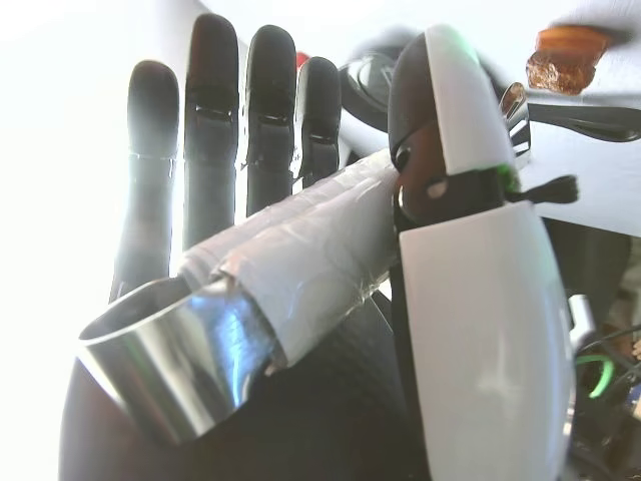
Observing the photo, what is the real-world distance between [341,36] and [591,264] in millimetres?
946

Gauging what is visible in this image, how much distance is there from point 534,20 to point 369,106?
0.590 feet

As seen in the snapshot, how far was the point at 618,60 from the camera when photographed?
0.669 feet

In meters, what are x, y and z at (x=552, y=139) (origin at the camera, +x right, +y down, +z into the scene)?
(0.243, -0.125, 0.326)

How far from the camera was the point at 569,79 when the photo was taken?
191mm

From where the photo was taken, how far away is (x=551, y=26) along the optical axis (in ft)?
0.65

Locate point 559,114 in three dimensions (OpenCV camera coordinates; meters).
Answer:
(0.202, -0.122, 0.260)

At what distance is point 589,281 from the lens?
848mm

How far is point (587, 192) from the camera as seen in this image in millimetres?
422

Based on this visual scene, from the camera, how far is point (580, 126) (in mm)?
258

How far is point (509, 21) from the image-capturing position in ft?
0.68

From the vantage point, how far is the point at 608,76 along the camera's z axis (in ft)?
0.72

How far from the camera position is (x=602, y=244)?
840 millimetres

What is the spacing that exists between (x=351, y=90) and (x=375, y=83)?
0.098 feet

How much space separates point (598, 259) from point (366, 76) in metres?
0.91

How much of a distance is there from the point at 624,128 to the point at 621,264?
2.688 feet

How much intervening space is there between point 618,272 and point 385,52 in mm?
948

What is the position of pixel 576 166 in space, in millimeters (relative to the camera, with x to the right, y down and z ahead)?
(301, -108, 364)
